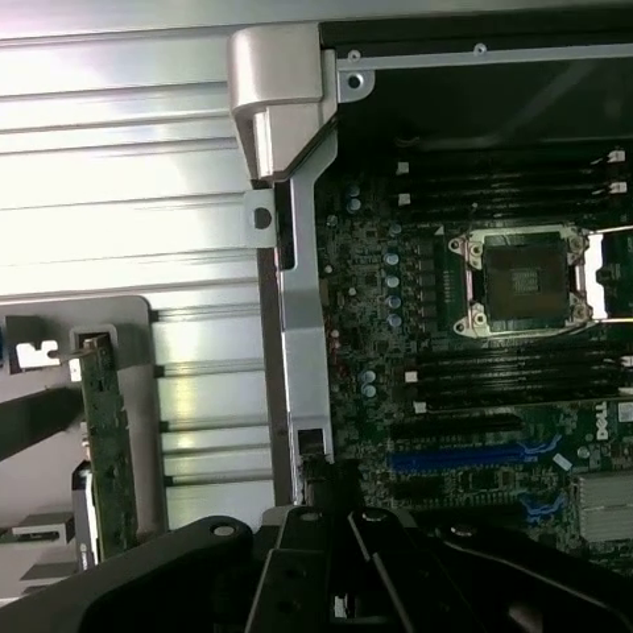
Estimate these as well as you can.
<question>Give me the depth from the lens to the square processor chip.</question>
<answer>About 35.4 cm</answer>
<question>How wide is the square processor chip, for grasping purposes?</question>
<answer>About 5.9 cm</answer>
